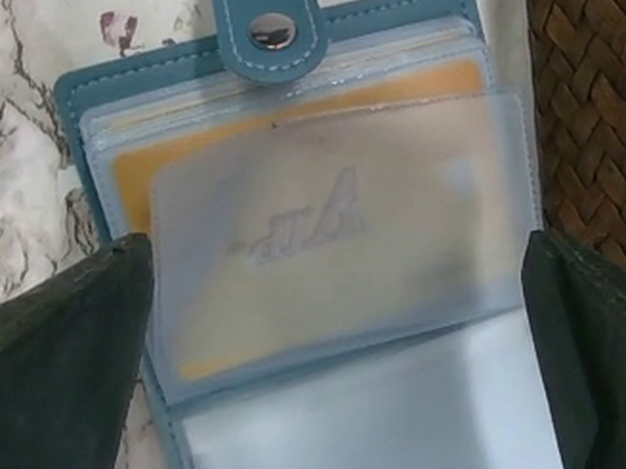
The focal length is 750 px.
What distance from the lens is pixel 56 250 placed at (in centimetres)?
17.8

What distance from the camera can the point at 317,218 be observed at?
0.564 feet

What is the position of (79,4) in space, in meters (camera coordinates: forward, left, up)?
(0.171, 0.053, 0.053)

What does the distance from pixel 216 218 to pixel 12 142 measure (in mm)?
50

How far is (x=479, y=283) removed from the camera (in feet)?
0.603

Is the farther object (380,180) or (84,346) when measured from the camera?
(380,180)

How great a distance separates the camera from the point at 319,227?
17.2cm

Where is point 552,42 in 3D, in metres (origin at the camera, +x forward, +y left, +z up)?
(0.177, -0.059, 0.047)

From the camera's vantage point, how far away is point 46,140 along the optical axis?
174 mm

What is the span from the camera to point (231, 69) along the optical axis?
0.143 metres

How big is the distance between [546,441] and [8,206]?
0.453ft

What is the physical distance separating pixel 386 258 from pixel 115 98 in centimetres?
7.2

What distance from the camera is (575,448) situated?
0.399 ft

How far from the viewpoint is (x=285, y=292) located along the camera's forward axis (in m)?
0.174

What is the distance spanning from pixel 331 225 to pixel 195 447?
0.059 metres

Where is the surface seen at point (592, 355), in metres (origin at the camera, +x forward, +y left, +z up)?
(0.109, -0.041, -0.018)

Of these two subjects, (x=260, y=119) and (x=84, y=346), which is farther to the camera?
(x=260, y=119)

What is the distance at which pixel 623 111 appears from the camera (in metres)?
0.153

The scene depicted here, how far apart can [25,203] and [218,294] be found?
0.161ft

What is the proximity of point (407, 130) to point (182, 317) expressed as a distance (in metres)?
0.066
